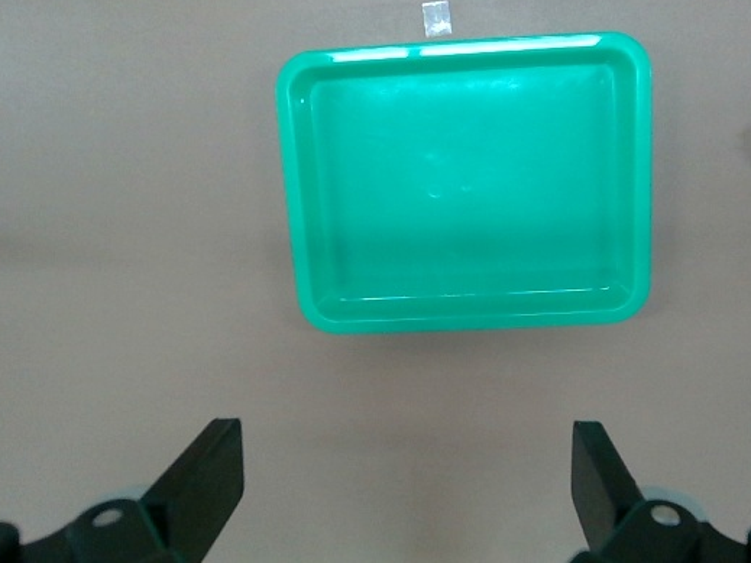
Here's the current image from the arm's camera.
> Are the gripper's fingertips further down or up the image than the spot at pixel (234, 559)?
The gripper's fingertips are further up in the image.
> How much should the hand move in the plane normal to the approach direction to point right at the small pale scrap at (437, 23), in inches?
Move the gripper 0.1 in to the right and 8.3 in up.
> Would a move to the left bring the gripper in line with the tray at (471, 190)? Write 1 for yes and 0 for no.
0
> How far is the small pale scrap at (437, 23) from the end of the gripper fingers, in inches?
I estimate 16.6 in.
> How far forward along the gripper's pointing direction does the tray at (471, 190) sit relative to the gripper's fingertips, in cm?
38.0 cm along the approach axis.
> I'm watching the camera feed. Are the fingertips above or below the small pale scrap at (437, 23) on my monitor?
The fingertips appear below the small pale scrap at (437, 23) in the image.
